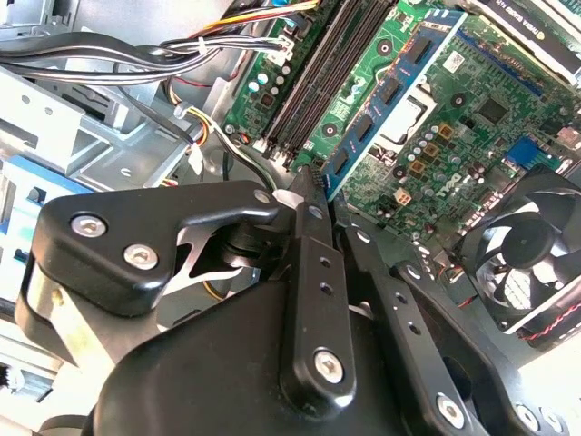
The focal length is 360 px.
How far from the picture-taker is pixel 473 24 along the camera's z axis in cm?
21.6

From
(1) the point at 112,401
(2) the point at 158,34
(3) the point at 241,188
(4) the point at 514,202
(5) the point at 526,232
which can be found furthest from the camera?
(2) the point at 158,34

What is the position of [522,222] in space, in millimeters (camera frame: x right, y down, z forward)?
(163, 5, 250)

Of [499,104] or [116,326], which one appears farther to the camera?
[499,104]

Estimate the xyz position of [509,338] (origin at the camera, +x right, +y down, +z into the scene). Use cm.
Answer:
(14.8, 8.3, 23.9)

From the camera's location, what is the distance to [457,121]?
297mm

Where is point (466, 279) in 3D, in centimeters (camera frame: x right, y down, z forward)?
(15.4, 5.6, 31.1)

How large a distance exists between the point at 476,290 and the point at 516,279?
0.031 meters

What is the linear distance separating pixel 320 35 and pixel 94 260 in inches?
9.90

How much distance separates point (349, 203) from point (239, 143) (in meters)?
0.116

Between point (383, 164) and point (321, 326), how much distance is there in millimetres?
265

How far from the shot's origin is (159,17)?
0.281 metres

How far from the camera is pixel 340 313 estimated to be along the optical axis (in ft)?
0.264

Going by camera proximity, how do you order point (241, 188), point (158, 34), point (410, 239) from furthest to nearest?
point (410, 239) → point (158, 34) → point (241, 188)

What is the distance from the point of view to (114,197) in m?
0.086

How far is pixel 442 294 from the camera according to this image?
118mm

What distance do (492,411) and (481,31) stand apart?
221 mm

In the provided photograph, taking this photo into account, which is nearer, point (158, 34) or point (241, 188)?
point (241, 188)

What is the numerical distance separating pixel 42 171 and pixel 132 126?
15.9 cm

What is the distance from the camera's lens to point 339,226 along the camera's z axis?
0.437ft

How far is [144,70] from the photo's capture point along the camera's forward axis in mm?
221

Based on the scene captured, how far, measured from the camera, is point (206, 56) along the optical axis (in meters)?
0.233

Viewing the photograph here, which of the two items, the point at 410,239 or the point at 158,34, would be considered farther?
the point at 410,239
